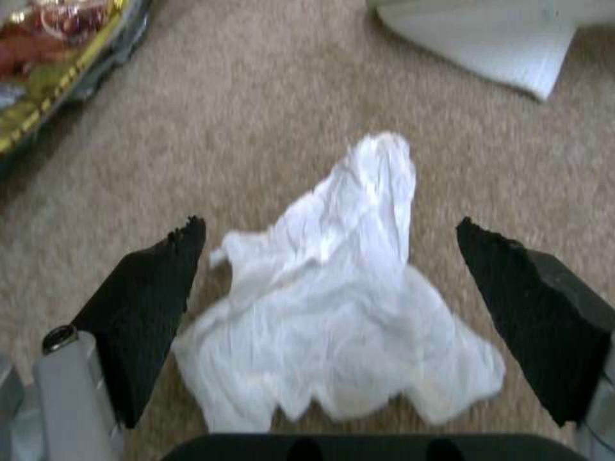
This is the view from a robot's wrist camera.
Between pixel (343, 258) and pixel (166, 132), the one that comes first in depth is pixel (343, 258).
Of pixel (326, 271) and pixel (542, 123), the shallower in depth is pixel (326, 271).
The distance between the lens and pixel (174, 393) is 0.121 m.
Relative to the camera, the crumpled white tissue seen at (339, 295) sits at a depth of 0.126 m.
Pixel (323, 337) is at a depth of 0.123 m.
From the lens, pixel (314, 366) is about 0.123 m away.
